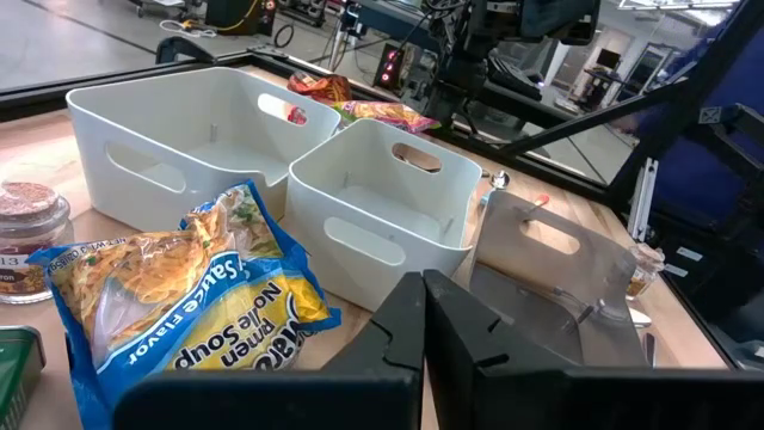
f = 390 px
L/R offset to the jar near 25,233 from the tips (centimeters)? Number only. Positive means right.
-18.9
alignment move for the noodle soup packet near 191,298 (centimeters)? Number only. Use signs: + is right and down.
-9.9, +3.8
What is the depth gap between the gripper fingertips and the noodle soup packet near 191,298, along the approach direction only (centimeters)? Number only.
5.6
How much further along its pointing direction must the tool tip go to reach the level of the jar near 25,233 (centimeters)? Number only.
7.9
